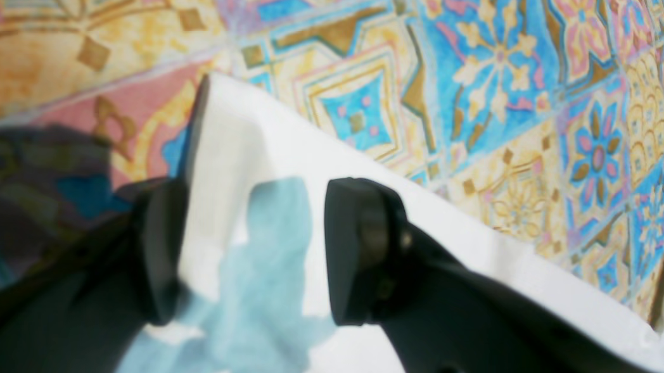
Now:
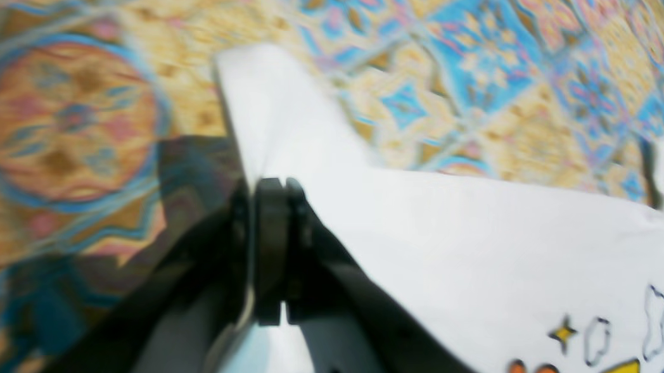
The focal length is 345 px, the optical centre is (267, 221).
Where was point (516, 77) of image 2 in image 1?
[519, 108]
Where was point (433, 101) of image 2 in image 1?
[403, 121]
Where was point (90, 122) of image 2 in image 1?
out of view
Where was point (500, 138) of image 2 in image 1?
[477, 192]
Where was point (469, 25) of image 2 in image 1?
[481, 9]
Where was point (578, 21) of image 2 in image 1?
[608, 45]
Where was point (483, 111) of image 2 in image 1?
[466, 149]
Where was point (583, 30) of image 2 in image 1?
[611, 59]
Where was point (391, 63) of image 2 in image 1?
[354, 42]
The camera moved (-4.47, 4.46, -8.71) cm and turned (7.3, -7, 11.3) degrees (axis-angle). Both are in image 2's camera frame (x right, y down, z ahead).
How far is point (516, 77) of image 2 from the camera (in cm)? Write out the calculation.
In image 1: (519, 108)
Lens distortion: small
With the camera's turn undone = (519, 108) rotated by (-7.3, 7, -11.3) degrees = (551, 93)
Shift in x = 551 - 516 = 35 px
Pixels from centre = 551 - 267 = 284 px
Depth = (focal length * move right - pixels from centre * move ahead) / shift = (345 * (-4.47) - 284 * (-8.71)) / 35 = (-1542.15 - (-2473.64)) / 35 = 931.49 / 35 = 26.6 cm
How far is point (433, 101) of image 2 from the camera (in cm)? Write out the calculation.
In image 1: (403, 121)
Lens distortion: small
With the camera's turn undone = (403, 121) rotated by (-7.3, 7, -11.3) degrees = (430, 134)
Shift in y = 134 - 101 = 33 px
Pixels from centre = 134 - 221 = -87 px
Depth = (focal length * move down - pixels from centre * move ahead) / shift = (345 * 4.46 - (-87) * (-8.71)) / 33 = (1538.7 - 757.77) / 33 = 780.93 / 33 = 23.7 cm
